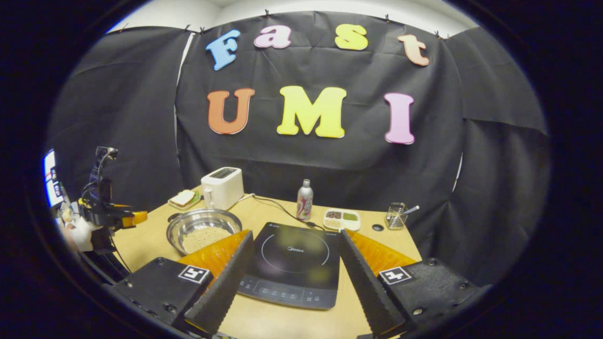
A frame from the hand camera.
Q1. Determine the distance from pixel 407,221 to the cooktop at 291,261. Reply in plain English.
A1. Pixel 407,221 and the cooktop at 291,261 are 80.2 centimetres apart.

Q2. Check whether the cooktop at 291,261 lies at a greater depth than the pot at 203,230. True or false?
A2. false

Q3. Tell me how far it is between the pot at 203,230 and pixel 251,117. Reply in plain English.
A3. Between the pot at 203,230 and pixel 251,117, the distance is 68.9 centimetres.

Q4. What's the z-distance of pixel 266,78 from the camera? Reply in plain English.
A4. From the lens, pixel 266,78 is about 83.0 centimetres away.

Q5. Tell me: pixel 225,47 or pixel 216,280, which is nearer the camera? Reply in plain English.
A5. Between pixel 225,47 and pixel 216,280, the lens is nearest to pixel 216,280.

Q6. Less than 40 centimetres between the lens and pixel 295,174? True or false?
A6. false

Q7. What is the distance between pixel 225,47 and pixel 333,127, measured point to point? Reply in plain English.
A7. distance from pixel 225,47 to pixel 333,127 is roughly 97.1 centimetres

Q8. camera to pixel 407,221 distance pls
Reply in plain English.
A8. Judging by eye, pixel 407,221 is 84.5 centimetres from the camera.

